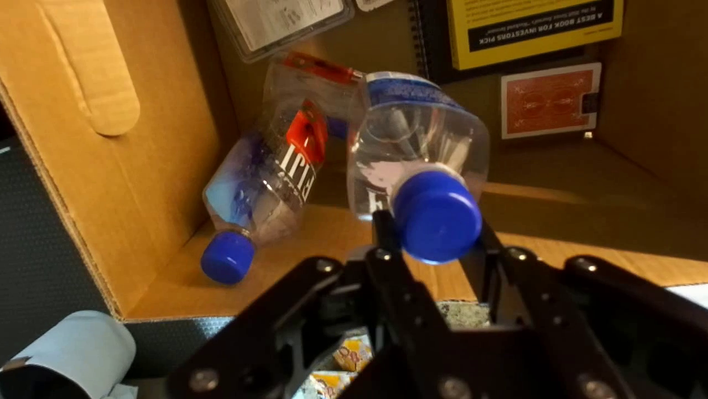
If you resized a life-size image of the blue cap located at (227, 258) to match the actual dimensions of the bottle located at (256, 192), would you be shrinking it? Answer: No.
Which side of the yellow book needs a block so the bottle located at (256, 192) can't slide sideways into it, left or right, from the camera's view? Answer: Left.
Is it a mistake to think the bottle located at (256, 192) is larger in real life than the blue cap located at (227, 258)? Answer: No.
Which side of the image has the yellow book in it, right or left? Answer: Right.
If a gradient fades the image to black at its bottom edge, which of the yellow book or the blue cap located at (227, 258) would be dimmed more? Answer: The blue cap.
